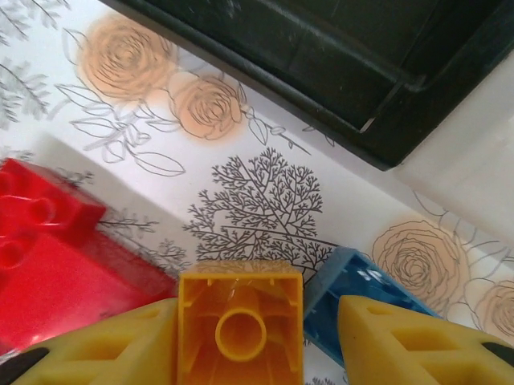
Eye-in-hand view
From the camera's viewpoint, would 'go left of the orange-yellow lego @ [239, 306]' be a good hint for finding the blue lego @ [340, 268]?

no

Once the picture is given a quarter turn to the right, is the orange-yellow lego @ [239, 306] positioned lower or higher than the blue lego @ [340, 268]?

higher

